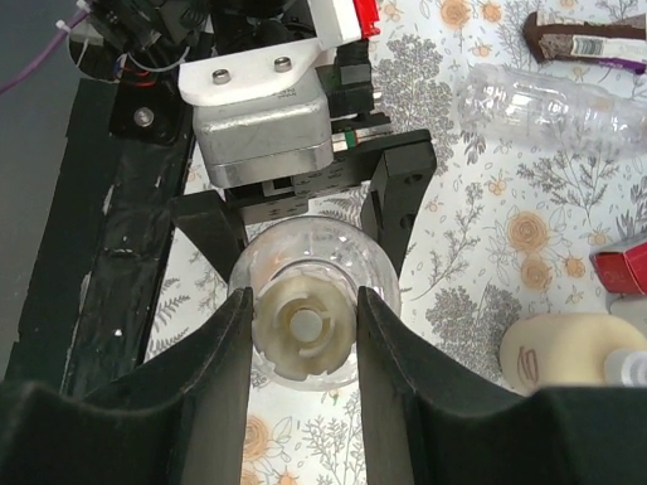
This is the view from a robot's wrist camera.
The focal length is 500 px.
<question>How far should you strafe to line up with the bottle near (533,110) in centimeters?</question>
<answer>20.9 cm to the right</answer>
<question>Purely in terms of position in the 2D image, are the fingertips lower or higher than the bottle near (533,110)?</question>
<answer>lower</answer>
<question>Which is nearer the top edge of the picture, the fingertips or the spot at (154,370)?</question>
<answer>the fingertips</answer>
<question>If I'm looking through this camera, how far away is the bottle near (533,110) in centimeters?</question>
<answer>46.4 cm</answer>
